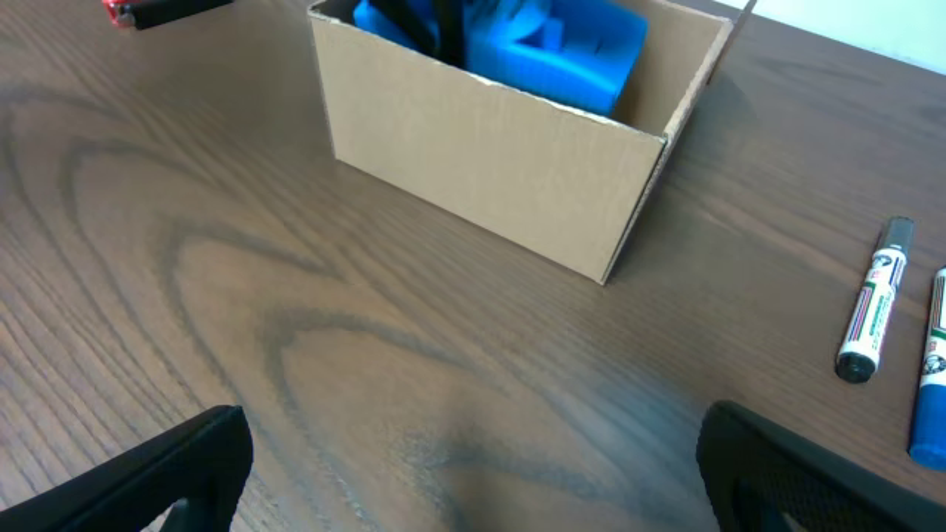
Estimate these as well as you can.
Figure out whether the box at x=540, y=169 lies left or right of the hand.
Right.
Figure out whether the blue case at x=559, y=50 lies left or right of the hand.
Right.
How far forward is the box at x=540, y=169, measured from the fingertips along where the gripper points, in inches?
Something like 6.3 inches.
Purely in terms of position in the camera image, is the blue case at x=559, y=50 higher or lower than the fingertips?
The blue case at x=559, y=50 is higher in the camera image.
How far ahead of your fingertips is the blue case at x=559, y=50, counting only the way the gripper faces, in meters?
Roughly 0.181 meters.
